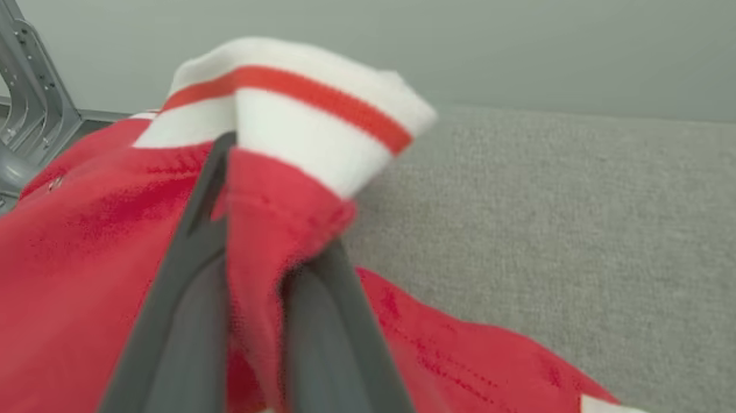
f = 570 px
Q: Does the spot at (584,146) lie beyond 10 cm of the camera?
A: Yes
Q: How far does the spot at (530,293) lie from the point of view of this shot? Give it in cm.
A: 24.2 cm
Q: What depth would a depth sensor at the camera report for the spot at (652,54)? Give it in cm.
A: 57.0 cm
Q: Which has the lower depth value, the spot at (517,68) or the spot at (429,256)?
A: The spot at (429,256)
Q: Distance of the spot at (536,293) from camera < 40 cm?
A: Yes
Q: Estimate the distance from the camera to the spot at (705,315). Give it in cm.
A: 23.5 cm
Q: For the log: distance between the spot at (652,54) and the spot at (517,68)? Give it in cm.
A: 11.3 cm
